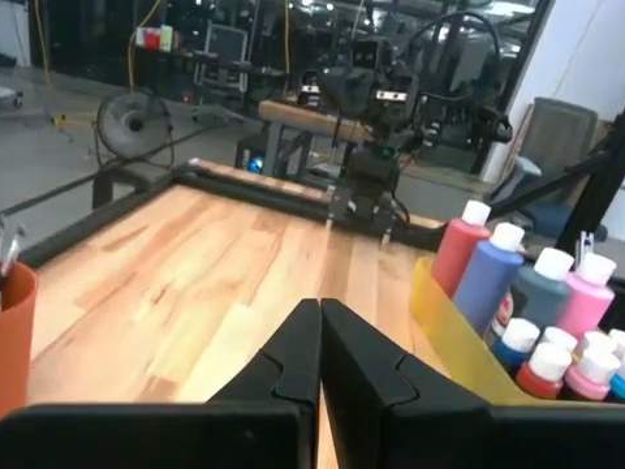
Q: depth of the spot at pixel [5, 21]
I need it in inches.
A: 161.6
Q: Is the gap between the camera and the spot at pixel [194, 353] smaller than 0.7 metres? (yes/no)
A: yes
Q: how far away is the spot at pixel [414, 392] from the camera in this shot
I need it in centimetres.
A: 6.2
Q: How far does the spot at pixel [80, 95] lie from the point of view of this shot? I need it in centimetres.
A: 449.0
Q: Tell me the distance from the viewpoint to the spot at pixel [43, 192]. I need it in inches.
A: 99.1
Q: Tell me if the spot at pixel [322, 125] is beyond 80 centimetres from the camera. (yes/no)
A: yes
